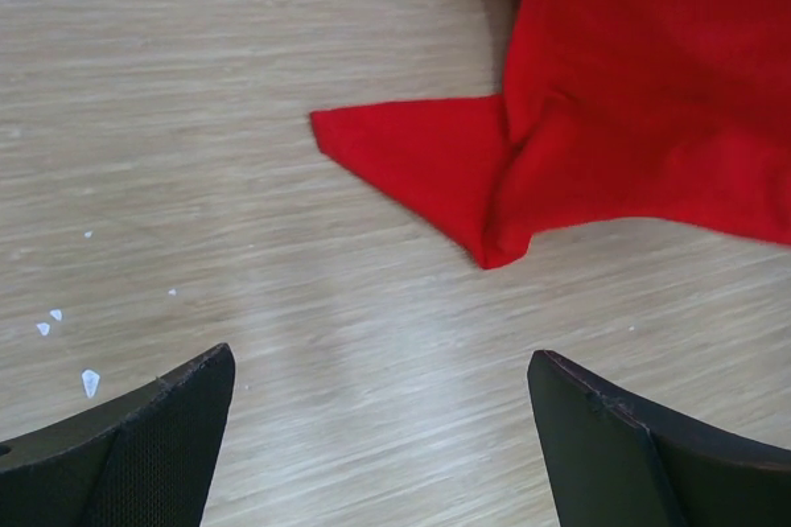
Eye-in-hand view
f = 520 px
- Am I closer to the red cloth located at (x=623, y=130) or to the small white scrap located at (x=89, y=378)?
= small white scrap
